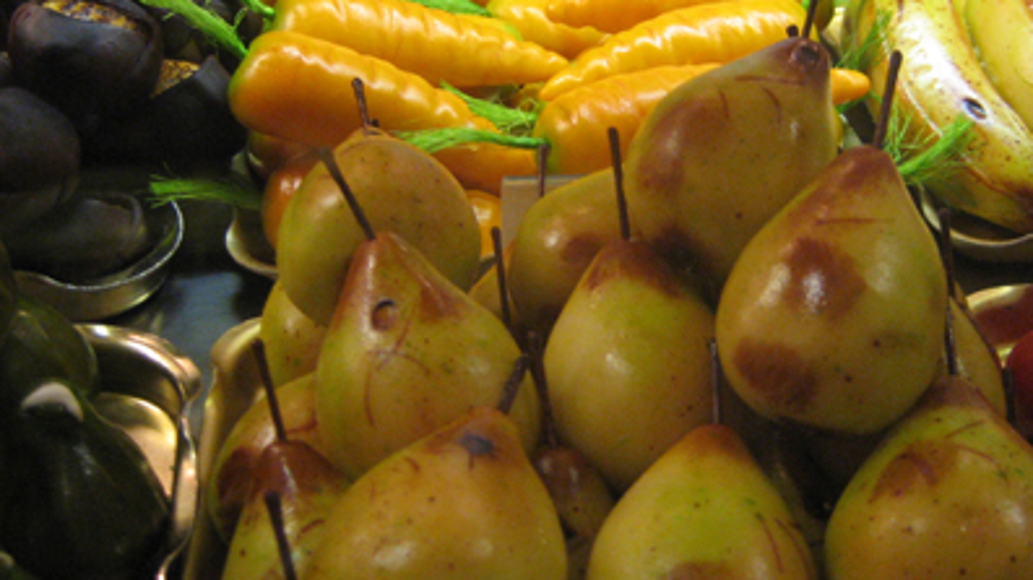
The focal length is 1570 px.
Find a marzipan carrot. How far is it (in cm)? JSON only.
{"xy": [331, 110], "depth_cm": 44.3}
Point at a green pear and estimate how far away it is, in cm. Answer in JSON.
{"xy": [438, 568], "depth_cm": 23.6}
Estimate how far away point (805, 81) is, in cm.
27.9
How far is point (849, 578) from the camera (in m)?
0.254
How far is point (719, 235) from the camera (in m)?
0.283
